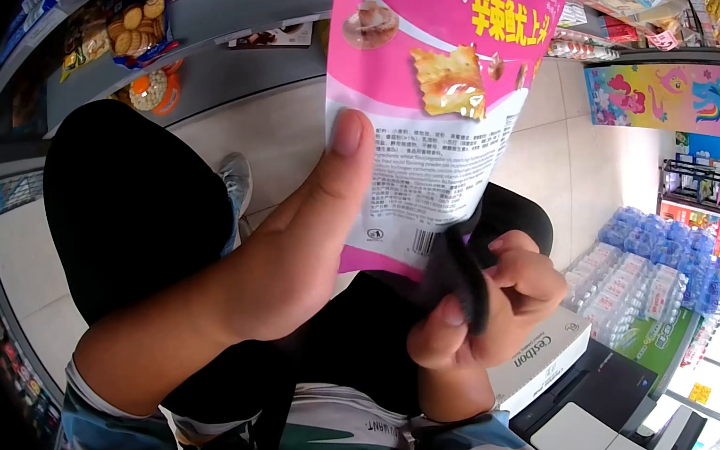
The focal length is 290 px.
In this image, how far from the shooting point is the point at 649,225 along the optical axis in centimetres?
112.4

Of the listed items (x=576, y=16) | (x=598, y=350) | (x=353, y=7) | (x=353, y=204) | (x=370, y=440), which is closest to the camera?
(x=353, y=7)

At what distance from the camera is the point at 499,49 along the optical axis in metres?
0.094

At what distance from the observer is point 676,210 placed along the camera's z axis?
1659 millimetres

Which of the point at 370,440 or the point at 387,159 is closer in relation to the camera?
the point at 387,159

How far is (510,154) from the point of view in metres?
0.921

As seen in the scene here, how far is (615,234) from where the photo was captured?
4.132ft

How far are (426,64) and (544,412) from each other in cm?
123.4

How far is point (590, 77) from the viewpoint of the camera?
0.973 metres

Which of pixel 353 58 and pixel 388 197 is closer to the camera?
pixel 353 58

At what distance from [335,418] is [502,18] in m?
0.382

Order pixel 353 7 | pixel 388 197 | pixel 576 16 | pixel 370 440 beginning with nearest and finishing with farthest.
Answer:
pixel 353 7
pixel 388 197
pixel 370 440
pixel 576 16

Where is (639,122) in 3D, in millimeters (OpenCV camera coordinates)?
(1285, -472, 804)

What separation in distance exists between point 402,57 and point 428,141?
0.037 m

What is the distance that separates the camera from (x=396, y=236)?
0.493 ft

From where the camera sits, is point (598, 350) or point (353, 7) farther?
point (598, 350)

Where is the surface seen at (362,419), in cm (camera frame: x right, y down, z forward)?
(-0.8, 24.2, 30.1)

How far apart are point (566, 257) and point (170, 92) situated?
1.738m

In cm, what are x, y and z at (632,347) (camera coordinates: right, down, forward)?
(131.6, 67.5, 86.8)

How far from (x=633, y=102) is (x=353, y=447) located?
158.9 centimetres

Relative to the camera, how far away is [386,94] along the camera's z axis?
9.8cm

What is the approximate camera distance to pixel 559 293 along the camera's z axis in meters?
0.134

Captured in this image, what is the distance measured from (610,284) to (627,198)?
0.983 metres
